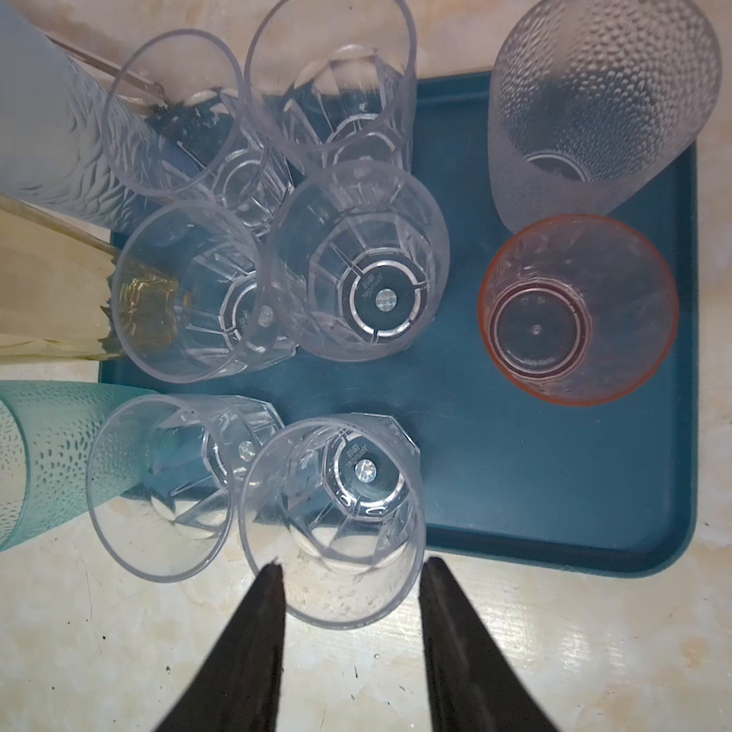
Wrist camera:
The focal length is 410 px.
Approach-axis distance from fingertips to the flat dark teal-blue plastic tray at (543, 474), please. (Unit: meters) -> Approximately 0.124 m.
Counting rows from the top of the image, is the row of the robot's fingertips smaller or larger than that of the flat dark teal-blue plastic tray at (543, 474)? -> The row number is larger for the robot's fingertips.
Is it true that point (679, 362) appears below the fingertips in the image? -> No.
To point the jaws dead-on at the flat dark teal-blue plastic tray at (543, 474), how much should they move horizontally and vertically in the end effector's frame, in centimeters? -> To line the gripper up with the flat dark teal-blue plastic tray at (543, 474) in its own frame, it should move 11.0 cm to the right and 7.9 cm down.
